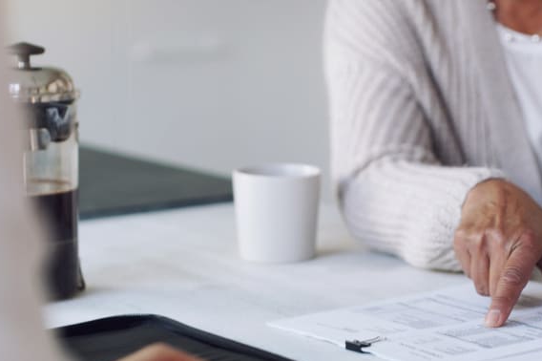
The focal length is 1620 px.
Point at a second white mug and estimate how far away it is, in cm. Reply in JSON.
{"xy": [277, 211], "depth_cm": 154.1}
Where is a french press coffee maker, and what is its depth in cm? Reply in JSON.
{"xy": [50, 163], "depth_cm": 139.7}
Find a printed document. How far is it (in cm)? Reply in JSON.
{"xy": [461, 326], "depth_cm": 132.5}
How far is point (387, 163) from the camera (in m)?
1.637
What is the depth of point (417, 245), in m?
1.528
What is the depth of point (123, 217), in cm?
174.2
